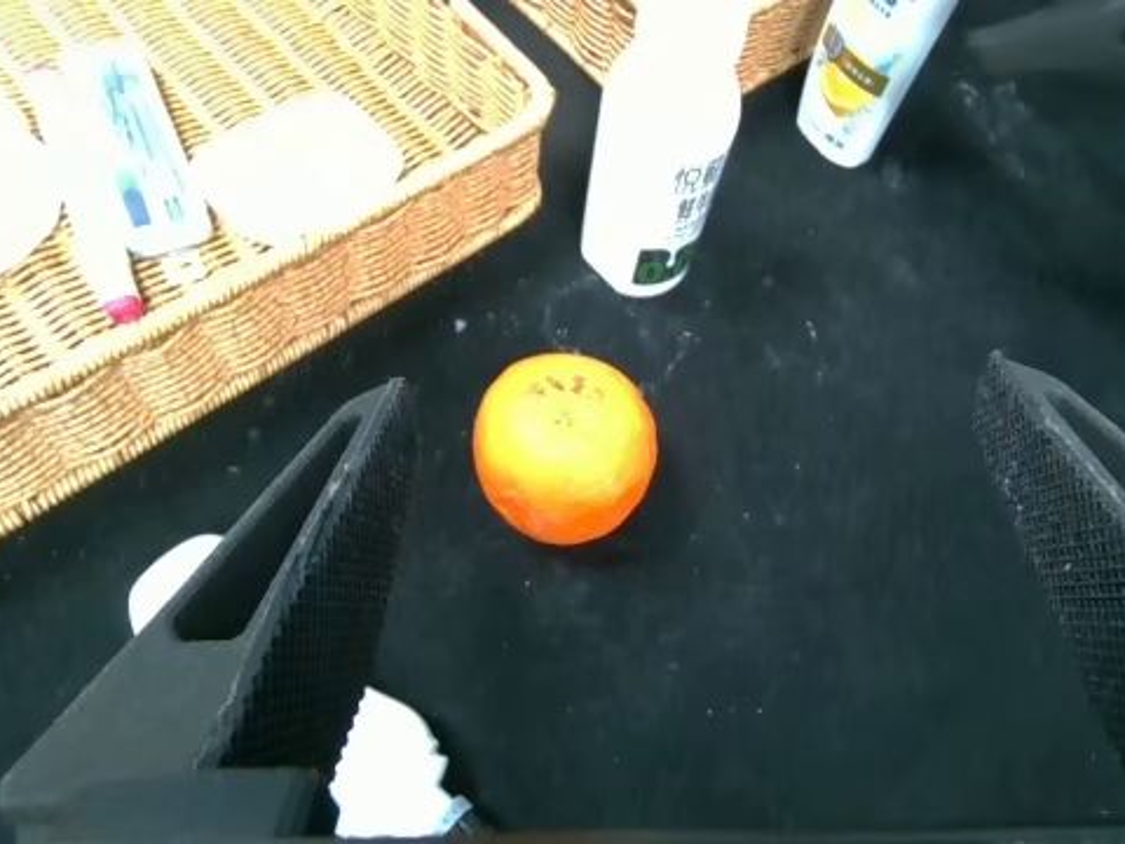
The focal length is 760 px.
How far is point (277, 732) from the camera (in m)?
0.07
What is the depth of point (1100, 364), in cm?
41.5
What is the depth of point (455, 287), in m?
0.38
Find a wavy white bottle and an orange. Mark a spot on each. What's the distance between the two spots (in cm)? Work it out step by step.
Wavy white bottle: pixel (673, 94), depth ≈ 29.4 cm
Orange: pixel (563, 434), depth ≈ 27.2 cm
Difference across the image ≈ 13.8 cm
Depth difference = 29.4 − 27.2 = 2.2 cm
Straight-line distance = √(difference across the image² + depth difference²) = √(13.8² + 2.2²) = 14.0 cm
